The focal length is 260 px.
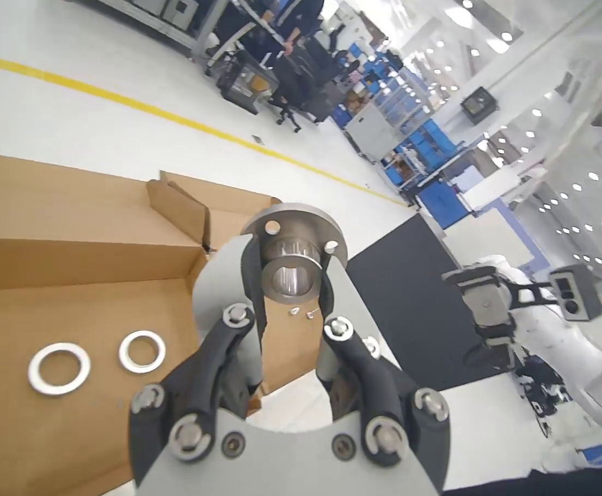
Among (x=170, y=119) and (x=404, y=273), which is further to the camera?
(x=170, y=119)

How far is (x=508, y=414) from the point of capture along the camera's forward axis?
3452mm

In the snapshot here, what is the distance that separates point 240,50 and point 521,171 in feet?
22.108

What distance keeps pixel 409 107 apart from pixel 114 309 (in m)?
6.895

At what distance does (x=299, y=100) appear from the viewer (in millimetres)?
3679

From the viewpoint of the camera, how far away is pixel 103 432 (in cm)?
22.3

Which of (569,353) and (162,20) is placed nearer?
(569,353)

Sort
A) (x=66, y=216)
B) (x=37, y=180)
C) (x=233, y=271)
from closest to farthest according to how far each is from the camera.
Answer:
(x=233, y=271)
(x=66, y=216)
(x=37, y=180)

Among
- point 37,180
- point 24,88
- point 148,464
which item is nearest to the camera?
point 148,464

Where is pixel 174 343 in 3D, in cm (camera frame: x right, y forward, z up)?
(-16.4, 32.1, -12.4)

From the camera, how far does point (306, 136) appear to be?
160.16 inches

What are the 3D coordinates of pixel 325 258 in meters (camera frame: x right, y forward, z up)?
(0.013, 0.136, -0.005)

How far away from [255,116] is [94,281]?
321.9 centimetres

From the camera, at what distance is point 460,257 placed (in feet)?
3.817

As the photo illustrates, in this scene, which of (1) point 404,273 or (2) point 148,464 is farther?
(1) point 404,273

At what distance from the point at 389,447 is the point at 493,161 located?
819.3cm

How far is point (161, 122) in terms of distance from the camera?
1.784 meters

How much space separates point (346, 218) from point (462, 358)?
2.413 m

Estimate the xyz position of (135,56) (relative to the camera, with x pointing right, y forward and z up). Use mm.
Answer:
(-1328, 2009, 1542)

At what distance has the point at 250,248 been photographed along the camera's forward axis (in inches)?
4.62

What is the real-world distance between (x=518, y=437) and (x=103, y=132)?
5.540m

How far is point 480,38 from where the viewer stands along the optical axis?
18.688ft

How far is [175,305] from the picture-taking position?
35.3 centimetres
